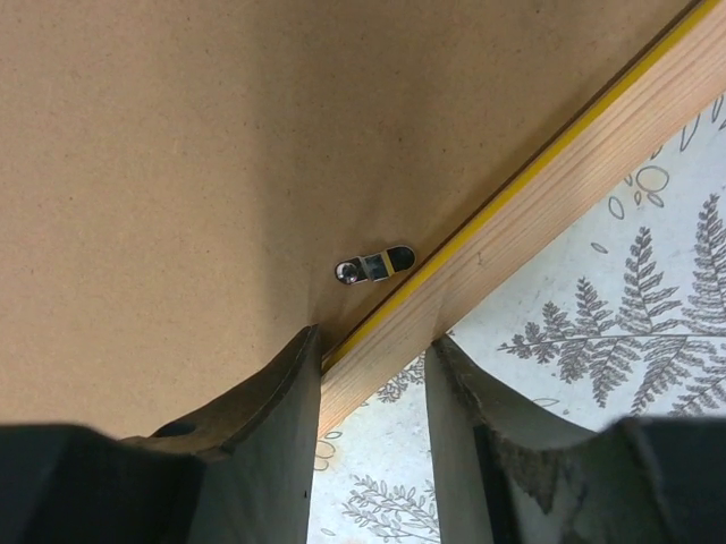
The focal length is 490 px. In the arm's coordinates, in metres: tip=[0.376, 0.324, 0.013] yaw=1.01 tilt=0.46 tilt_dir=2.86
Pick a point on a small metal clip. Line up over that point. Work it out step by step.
Small metal clip: pixel (373, 264)
Spot straight below the gripper: (374, 337)
Offset right in the image: about 0.000 m
Offset up in the image: about 0.024 m
Image right, in the arm's axes = (cos(yaw), sin(yaw)) = (cos(1.01), sin(1.01)) = (0.532, 0.847)
Image up, in the arm's axes = (-sin(yaw), cos(yaw)) = (-0.847, 0.532)
Move = offset right * image right + offset up * image up = 0.000 * (0.532, 0.847) + 0.024 * (-0.847, 0.532) = (-0.020, 0.013) m
Goal = tip + move = (0.376, 0.324) + (-0.020, 0.013) = (0.356, 0.337) m
Distance to move = sqrt((-0.020)^2 + 0.013^2) = 0.024 m
Lined up before moving (within 0.02 m)? 0.024 >= 0.02, so no
